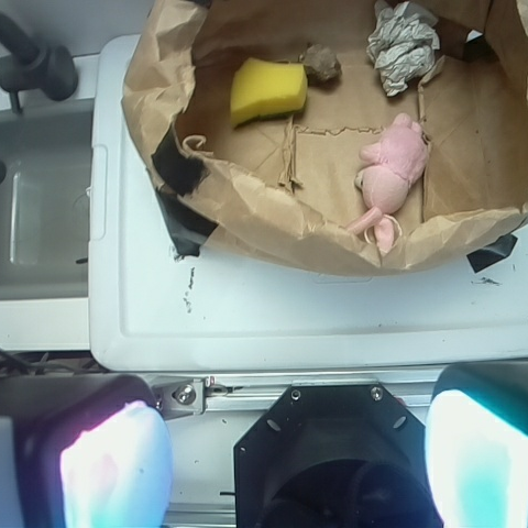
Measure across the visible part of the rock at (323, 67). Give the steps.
Actual span ≈ 3.0 cm
Endpoints: (311, 45), (330, 80)
Apparent span = √((330 - 311)² + (80 - 45)²) = 40 px
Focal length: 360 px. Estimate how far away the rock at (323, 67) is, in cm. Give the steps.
Distance = focal length · actual span / apparent span = 360 · 3.0 / 40 = 27.0 cm
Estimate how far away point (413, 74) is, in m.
0.275
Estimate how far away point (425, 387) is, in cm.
27.5
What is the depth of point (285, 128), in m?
0.292
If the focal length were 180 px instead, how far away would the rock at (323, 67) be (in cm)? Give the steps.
Distance = focal length · actual span / apparent span = 180 · 3.0 / 40 = 13.5 cm
